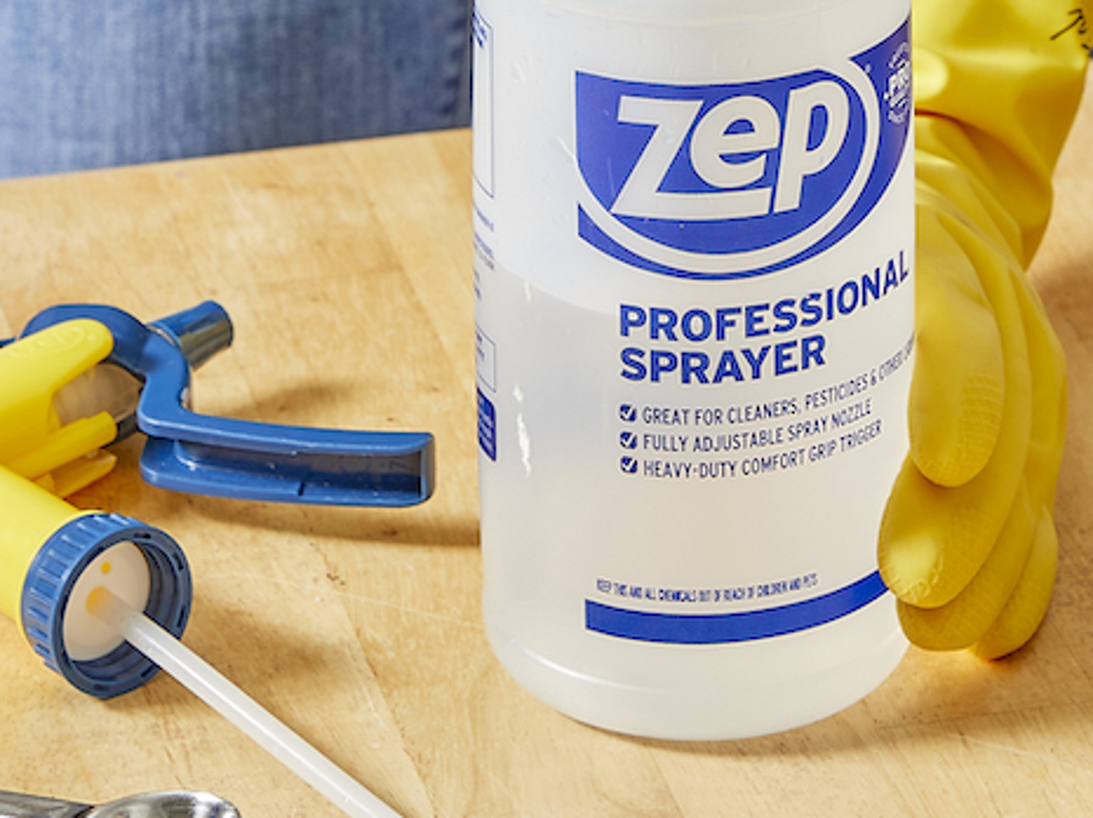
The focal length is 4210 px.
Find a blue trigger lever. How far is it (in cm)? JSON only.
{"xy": [236, 438], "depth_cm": 81.8}
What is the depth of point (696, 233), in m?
0.73
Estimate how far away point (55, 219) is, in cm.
93.2
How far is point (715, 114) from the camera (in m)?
0.72
